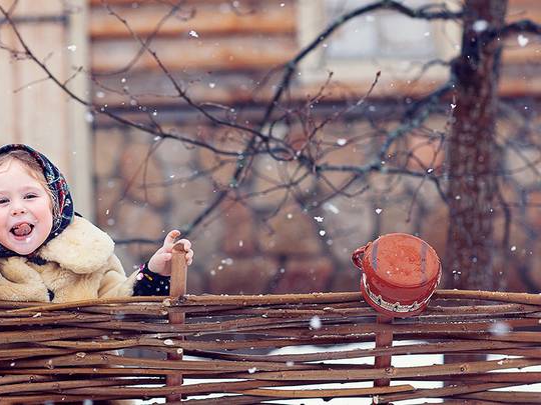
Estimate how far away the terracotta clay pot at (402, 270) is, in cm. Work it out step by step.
Edges: (353, 263), (441, 263)
Actual size ≈ 13.8 cm
Apparent size = 441 - 353 = 88 px
Focal length ≈ 4260 px
Depth = focal length * actual size / apparent size = 4260 * 13.8 / 88 = 668.0 cm
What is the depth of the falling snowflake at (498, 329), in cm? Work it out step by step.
Edges: (489, 329), (510, 329)
Actual size ≈ 3.5 cm
Apparent size = 510 - 489 = 21 px
Depth = focal length * actual size / apparent size = 4260 * 3.5 / 21 = 710.0 cm
